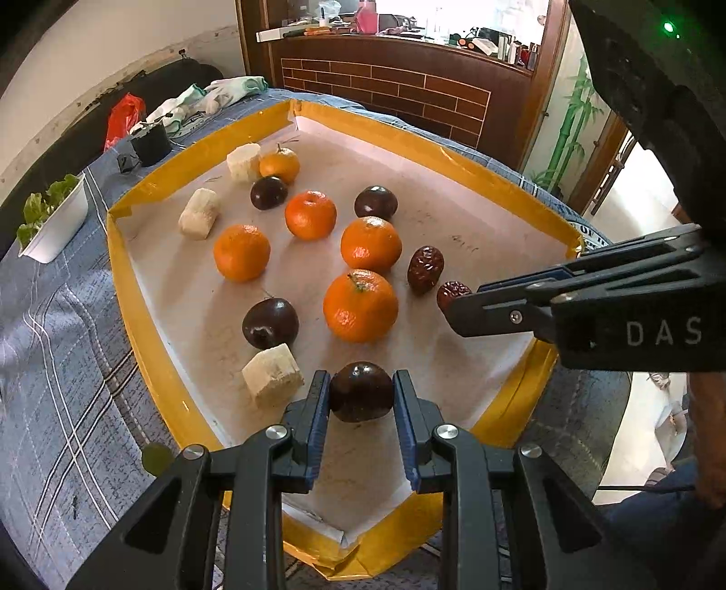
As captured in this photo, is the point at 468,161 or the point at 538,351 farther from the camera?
the point at 468,161

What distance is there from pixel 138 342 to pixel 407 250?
17.1 centimetres

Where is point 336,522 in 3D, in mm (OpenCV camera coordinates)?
(-12, 103, 103)

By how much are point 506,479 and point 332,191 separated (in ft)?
0.712

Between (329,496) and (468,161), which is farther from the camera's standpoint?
(468,161)

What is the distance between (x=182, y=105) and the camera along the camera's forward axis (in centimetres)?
33.6

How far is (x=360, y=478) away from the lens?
11.5 centimetres

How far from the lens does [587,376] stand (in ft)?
0.413

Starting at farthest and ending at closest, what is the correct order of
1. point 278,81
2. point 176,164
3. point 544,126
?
point 278,81 → point 544,126 → point 176,164

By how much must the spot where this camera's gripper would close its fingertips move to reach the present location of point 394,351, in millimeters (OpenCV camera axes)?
(17, -10, 16)

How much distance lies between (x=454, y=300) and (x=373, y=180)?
0.145m

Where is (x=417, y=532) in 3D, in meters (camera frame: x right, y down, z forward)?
(0.020, 0.081, 0.074)

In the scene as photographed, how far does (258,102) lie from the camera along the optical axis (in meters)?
0.338

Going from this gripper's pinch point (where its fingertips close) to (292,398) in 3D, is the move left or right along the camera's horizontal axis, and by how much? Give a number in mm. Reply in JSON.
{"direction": "left", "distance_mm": 35}

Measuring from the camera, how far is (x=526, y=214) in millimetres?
163

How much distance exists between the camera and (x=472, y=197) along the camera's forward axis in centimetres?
18.9

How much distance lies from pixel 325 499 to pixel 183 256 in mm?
194

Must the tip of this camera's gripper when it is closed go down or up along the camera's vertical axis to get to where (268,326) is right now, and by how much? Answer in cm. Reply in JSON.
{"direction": "up", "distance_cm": 2.5}

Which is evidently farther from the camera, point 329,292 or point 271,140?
point 271,140

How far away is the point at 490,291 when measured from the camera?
105 millimetres

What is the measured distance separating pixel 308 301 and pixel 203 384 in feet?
0.263

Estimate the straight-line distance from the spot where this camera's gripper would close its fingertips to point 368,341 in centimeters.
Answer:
1.9

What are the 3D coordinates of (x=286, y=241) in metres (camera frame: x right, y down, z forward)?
(-0.053, -0.045, 0.186)

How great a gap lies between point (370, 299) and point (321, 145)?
208 mm

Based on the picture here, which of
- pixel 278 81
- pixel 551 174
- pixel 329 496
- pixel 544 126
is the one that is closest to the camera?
pixel 329 496

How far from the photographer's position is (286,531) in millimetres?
79

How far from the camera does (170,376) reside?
12.2 cm
